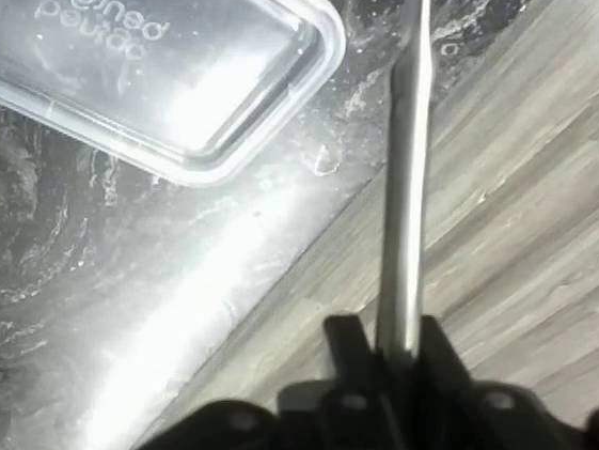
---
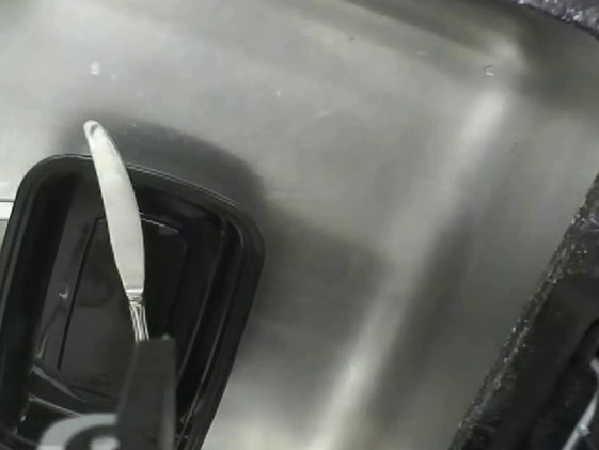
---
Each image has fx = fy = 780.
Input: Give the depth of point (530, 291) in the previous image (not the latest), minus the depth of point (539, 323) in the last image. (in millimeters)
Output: 1781 millimetres
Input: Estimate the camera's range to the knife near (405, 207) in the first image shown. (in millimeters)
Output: 145 millimetres
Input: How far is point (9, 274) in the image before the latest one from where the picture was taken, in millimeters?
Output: 577 millimetres
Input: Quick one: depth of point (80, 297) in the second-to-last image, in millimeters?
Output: 599 millimetres
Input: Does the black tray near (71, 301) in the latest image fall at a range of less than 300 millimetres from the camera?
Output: Nope
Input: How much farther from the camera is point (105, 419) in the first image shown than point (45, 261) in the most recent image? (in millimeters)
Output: 283 millimetres
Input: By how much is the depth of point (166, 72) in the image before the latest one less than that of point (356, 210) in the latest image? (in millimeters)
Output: 66 millimetres
